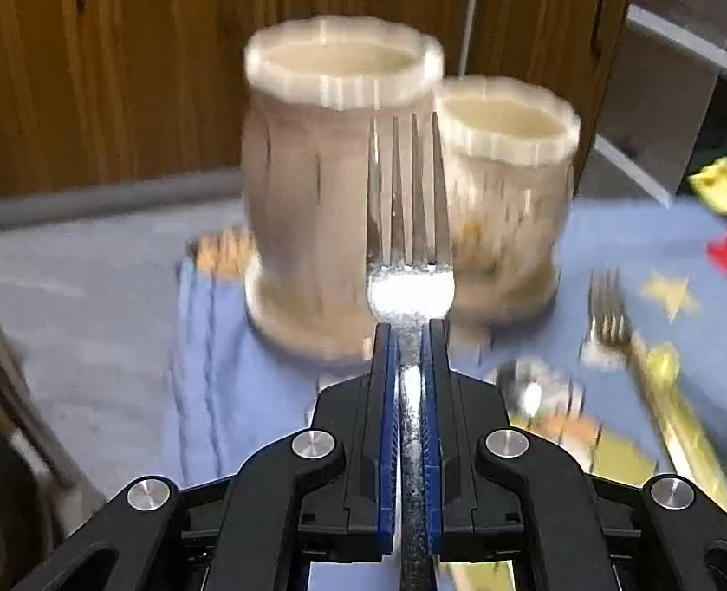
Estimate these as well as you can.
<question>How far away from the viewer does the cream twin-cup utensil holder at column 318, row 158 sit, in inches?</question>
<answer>7.7</answer>
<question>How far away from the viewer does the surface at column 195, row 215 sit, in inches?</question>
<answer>46.8</answer>
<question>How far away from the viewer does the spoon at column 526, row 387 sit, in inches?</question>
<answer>10.8</answer>
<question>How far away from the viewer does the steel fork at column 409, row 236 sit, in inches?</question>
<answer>5.7</answer>
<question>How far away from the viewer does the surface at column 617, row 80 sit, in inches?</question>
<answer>27.1</answer>
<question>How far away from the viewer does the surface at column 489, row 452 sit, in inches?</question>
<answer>3.1</answer>
